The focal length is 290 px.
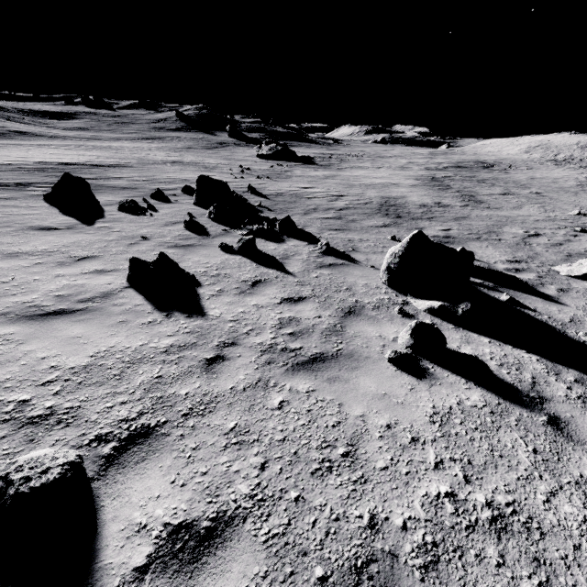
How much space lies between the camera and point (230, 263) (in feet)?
23.8

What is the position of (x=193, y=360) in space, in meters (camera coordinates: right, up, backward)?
(-1.30, -0.87, -3.79)

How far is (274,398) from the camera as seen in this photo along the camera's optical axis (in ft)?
10.9

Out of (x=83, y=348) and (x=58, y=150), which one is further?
(x=58, y=150)

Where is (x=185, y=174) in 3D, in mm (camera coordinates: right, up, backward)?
(-8078, 8903, -22000)

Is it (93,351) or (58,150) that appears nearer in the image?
(93,351)

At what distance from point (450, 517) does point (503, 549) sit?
0.36 metres

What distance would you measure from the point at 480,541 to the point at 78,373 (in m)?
4.15

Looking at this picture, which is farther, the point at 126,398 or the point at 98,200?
the point at 98,200

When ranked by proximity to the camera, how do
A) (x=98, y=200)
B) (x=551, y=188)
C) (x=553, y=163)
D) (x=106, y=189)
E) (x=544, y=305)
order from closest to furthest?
(x=544, y=305), (x=98, y=200), (x=106, y=189), (x=551, y=188), (x=553, y=163)

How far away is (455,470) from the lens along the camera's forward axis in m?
2.70

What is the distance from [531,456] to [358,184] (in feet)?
75.6

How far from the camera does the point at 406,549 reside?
209cm

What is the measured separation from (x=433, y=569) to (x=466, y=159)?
6805 centimetres

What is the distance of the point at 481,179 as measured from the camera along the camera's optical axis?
30891mm

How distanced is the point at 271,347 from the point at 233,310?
1.28m

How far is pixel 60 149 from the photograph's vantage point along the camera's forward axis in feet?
99.0

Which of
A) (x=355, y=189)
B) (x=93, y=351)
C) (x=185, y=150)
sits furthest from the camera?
(x=185, y=150)

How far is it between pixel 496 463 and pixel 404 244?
4.31 m

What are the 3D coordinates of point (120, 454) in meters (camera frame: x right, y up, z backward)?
(-1.50, -1.39, -2.54)

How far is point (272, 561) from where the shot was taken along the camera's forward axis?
1947 mm

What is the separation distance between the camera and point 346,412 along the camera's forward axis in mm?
3229

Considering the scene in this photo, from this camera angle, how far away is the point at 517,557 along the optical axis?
6.93 feet
